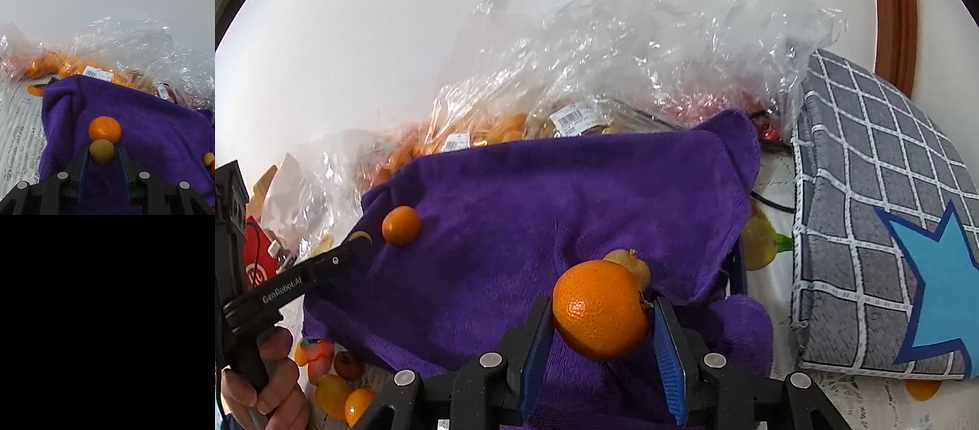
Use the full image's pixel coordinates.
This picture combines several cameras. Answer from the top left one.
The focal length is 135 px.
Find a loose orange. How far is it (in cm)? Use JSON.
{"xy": [105, 129], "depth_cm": 15.3}
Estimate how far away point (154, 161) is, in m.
0.172
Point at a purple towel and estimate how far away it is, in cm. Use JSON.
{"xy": [160, 130], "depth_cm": 22.7}
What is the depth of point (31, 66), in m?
0.211
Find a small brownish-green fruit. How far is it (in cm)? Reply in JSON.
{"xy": [102, 152], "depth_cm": 11.3}
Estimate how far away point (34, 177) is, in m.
0.114
